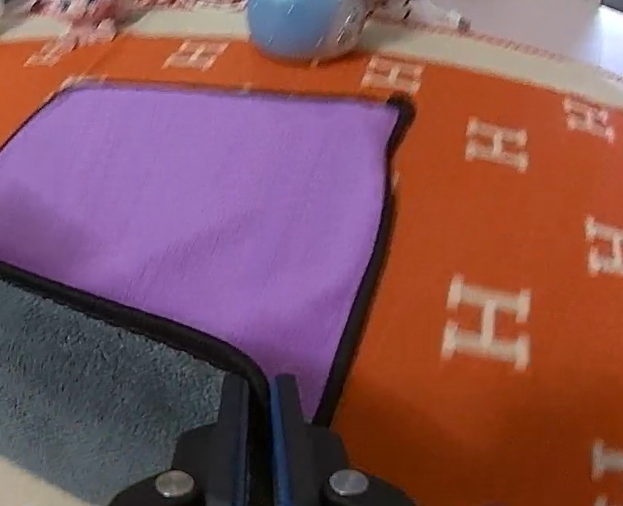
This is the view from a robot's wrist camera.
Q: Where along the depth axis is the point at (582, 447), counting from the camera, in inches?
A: 7.5
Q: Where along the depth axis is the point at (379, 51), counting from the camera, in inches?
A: 15.9
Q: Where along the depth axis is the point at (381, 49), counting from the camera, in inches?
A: 16.0
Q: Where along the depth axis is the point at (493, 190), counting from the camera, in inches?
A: 11.5
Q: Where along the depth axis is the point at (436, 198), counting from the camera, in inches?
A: 11.3
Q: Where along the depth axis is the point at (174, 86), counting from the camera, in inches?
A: 14.1
